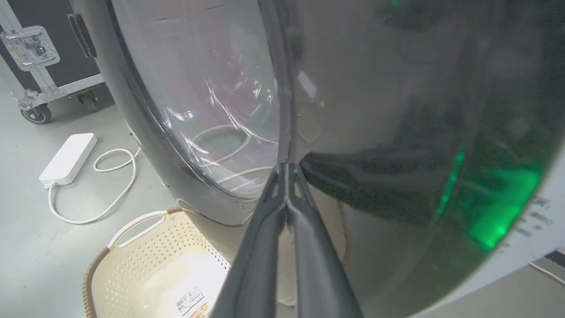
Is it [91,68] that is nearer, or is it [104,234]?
[104,234]

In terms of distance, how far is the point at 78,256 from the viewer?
523 mm

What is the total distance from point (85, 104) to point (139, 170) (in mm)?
522

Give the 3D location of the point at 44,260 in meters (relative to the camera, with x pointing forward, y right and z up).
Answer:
(0.508, -0.600, -0.260)

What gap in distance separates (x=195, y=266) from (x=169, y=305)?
0.091 metres

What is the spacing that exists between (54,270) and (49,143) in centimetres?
58.7

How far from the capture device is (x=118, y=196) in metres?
0.661

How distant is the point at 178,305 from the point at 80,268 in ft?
0.897

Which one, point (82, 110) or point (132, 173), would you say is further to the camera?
point (82, 110)

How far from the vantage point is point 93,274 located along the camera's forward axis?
367 mm

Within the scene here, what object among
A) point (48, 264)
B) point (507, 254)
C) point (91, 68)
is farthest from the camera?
point (91, 68)

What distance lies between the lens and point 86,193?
66.2 cm

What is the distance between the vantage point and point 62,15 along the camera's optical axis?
0.700 meters

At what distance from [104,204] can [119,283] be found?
1.041 ft

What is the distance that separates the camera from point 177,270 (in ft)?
1.687

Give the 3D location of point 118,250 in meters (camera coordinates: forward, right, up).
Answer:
(0.413, -0.319, -0.183)

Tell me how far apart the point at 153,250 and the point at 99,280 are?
11.0 centimetres

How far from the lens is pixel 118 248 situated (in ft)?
1.345

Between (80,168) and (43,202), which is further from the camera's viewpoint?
(80,168)

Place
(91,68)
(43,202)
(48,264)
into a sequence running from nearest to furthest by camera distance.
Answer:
(48,264)
(43,202)
(91,68)

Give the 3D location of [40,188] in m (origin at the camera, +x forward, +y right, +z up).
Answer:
(0.664, -0.787, -0.100)

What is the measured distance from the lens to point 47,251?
52.5 centimetres

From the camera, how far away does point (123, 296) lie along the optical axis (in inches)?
16.74
